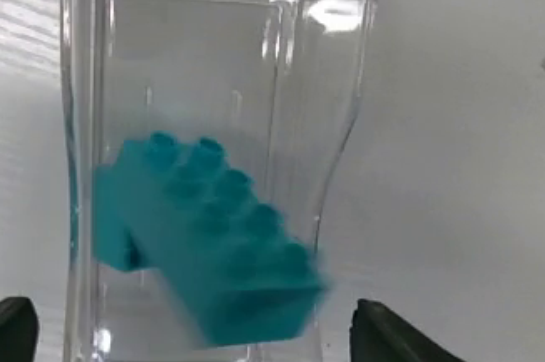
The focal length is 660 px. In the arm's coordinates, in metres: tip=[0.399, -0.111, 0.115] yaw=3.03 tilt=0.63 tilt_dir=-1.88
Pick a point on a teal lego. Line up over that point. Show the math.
Teal lego: at (213, 237)
Spot straight below the gripper: (167, 278)
Offset right in the picture ≈ 0.012 m
Offset up in the picture ≈ 0.011 m
Picture right, in the arm's axes = (cos(yaw), sin(yaw)) = (cos(3.03), sin(3.03)) = (-0.994, 0.111)
Picture up, in the arm's axes = (-sin(yaw), cos(yaw)) = (-0.111, -0.994)
Move = offset right × picture right + offset up × picture up = 0.012 × (-0.994, 0.111) + 0.011 × (-0.111, -0.994) = (-0.013, -0.010) m
Goal = tip + move = (0.399, -0.111) + (-0.013, -0.010) = (0.386, -0.121) m
Distance to move = √((-0.013)² + (-0.010)²) = 0.016 m
Lined up already (within 0.02 m)? 0.016 < 0.02, so yes
